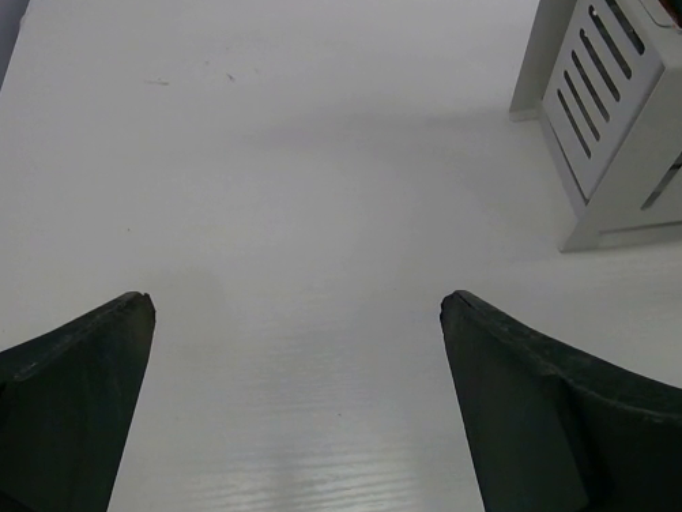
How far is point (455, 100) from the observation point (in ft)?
1.18

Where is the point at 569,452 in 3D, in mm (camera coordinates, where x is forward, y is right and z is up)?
(79, 33, -29)

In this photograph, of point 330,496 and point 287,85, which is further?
point 287,85

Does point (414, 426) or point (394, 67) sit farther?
point (394, 67)

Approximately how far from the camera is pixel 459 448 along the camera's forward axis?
0.25 metres

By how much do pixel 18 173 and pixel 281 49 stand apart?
20.8cm

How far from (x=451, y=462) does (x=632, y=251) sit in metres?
0.15

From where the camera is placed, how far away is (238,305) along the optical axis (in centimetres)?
29.5

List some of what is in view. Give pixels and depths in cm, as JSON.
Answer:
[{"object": "caddy", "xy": [613, 100], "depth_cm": 23.5}, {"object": "tabletop", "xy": [287, 154], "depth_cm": 34.6}]

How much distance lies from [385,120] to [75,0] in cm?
30.8

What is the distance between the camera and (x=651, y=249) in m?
0.30

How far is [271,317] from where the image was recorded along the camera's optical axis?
290mm

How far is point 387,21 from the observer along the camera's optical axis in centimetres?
40.6

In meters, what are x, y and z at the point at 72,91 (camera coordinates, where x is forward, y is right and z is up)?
(0.391, -0.204, 0.125)

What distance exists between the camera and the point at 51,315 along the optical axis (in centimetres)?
29.8

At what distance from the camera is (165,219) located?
1.071ft

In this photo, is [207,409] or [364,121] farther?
[364,121]
